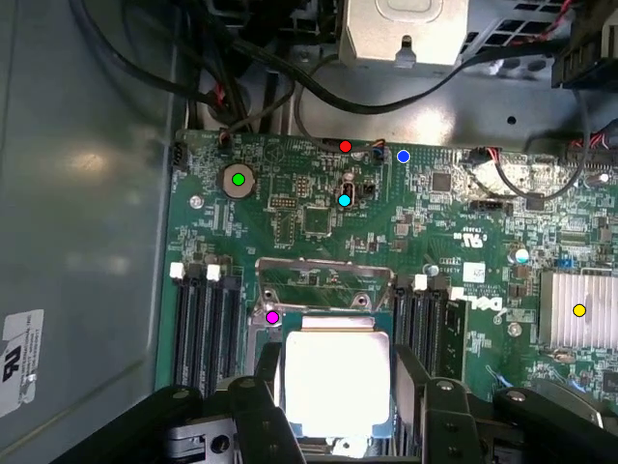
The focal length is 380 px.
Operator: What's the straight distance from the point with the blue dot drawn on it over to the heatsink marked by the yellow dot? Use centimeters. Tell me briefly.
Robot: Close to 13.6 cm.
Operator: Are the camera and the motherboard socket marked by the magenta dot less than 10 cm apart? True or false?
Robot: false
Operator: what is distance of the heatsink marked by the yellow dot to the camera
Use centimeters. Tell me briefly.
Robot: Roughly 21.8 cm from the viewpoint.
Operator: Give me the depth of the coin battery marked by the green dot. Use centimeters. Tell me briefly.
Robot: About 22.5 cm.
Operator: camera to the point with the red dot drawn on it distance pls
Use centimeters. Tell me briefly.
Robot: Approximately 23.1 cm.
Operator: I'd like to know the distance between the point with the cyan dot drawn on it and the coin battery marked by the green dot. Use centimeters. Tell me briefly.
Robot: About 6.3 cm.
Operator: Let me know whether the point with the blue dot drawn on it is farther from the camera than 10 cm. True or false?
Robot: true
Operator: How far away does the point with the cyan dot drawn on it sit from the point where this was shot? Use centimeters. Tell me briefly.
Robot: Looks like 22.0 cm.
